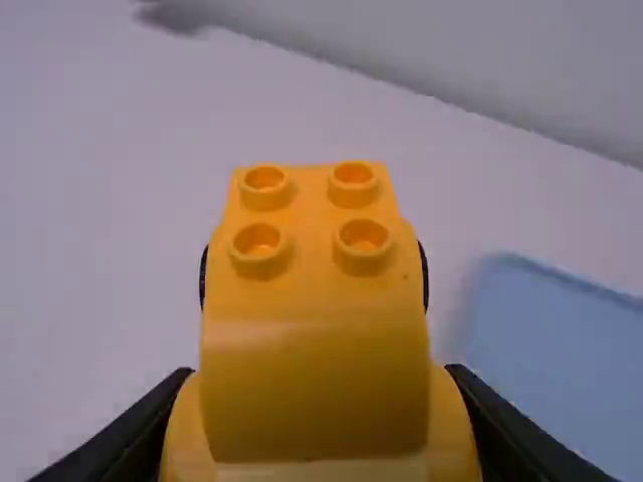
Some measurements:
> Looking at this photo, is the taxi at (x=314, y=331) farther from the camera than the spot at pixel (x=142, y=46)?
No
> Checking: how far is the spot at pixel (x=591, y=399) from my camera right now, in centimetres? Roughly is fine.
Looks like 26 centimetres.
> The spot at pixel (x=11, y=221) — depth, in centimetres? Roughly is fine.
Depth: 29 centimetres.
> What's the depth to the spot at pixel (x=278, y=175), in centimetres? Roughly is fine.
The depth is 8 centimetres.
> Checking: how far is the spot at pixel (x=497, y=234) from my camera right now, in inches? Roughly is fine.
Approximately 13 inches.
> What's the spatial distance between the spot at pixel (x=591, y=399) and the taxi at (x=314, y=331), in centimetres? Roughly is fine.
~29 centimetres
